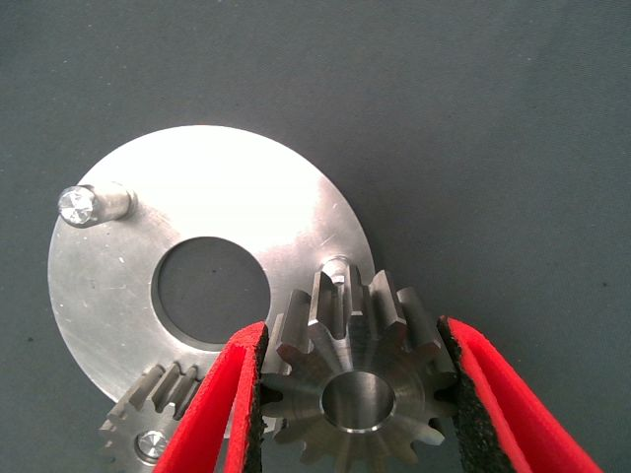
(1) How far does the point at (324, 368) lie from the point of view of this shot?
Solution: ~78 millimetres
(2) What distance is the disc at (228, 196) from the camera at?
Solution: ~146 millimetres
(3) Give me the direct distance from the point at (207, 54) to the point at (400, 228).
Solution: ~101 millimetres
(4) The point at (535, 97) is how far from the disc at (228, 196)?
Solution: ~125 millimetres
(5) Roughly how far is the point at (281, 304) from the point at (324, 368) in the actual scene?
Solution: ~78 millimetres
